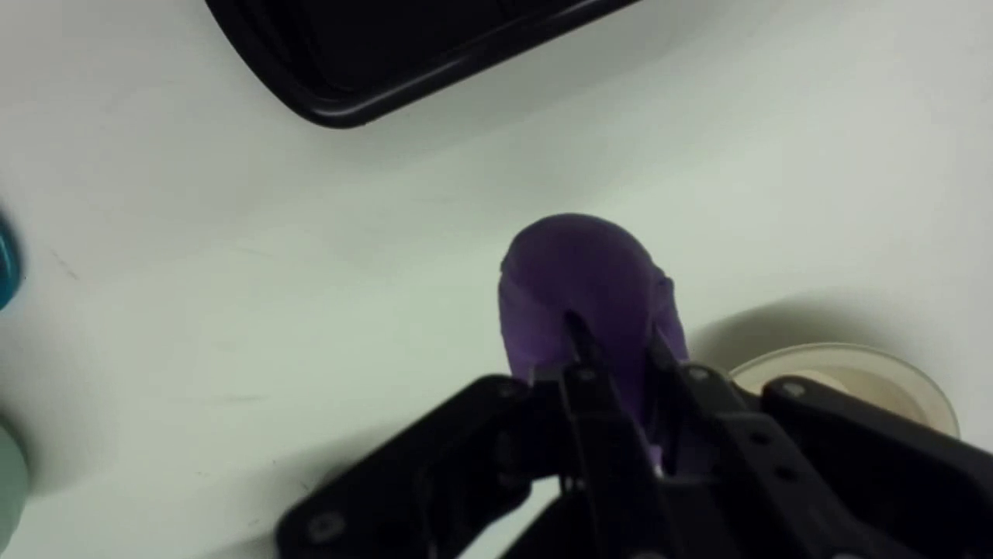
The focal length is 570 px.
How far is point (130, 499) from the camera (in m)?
0.429
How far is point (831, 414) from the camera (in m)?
0.111
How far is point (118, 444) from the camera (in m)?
0.411
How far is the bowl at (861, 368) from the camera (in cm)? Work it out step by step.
True span ≈ 10.1 cm
Opposite edges: (755, 357), (948, 399)
Span in pixels = √((948 − 755)² + (399 − 357)²) = 198 px
Depth = focal length × true span ÷ span in pixels = 570 × 10.1 ÷ 198 = 29.1 cm
